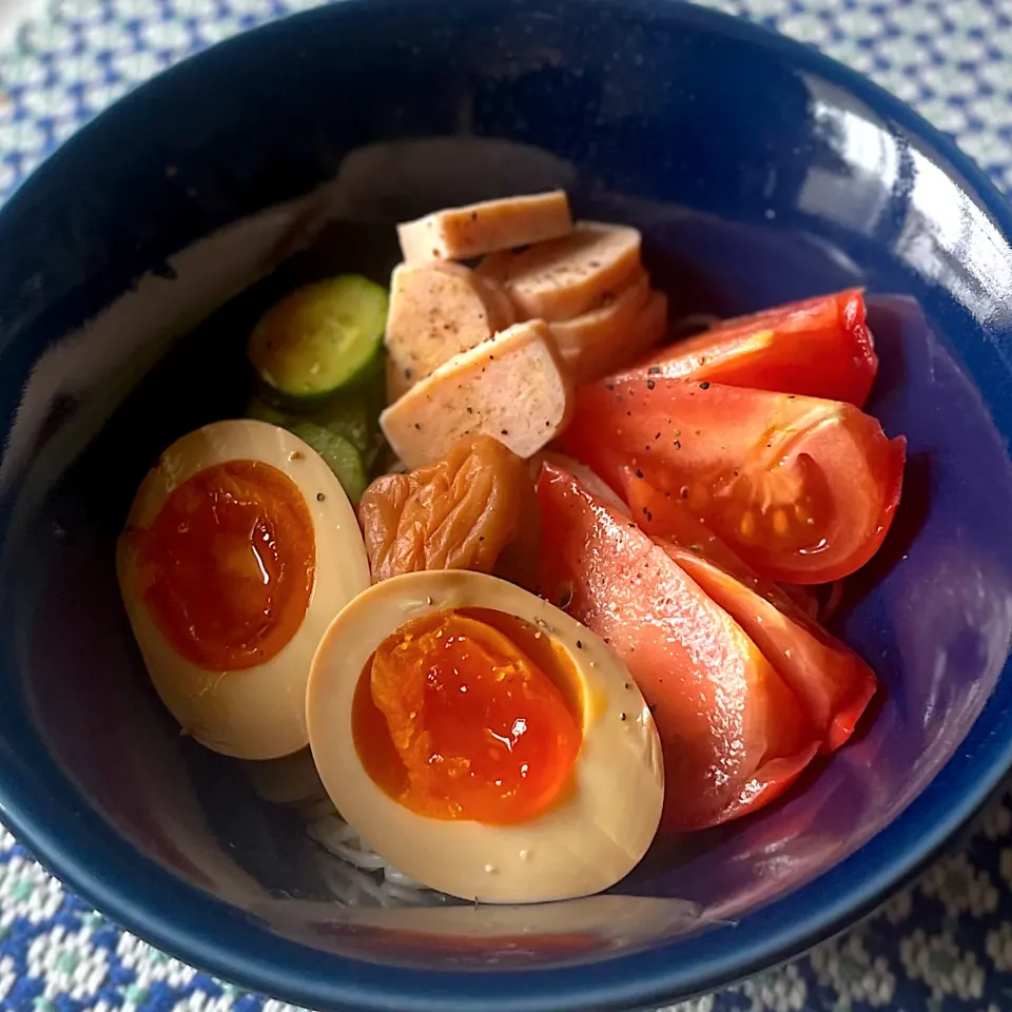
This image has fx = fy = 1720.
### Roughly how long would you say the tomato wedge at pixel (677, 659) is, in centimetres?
5.7 centimetres.

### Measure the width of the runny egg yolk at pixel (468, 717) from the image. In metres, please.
0.032 metres.

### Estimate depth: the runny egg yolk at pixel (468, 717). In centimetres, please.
23.9 centimetres.

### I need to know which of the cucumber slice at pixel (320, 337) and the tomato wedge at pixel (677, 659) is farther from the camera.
The cucumber slice.

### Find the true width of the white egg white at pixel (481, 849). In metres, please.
0.041 metres.

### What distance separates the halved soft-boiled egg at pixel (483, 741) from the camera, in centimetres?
23.8 centimetres.

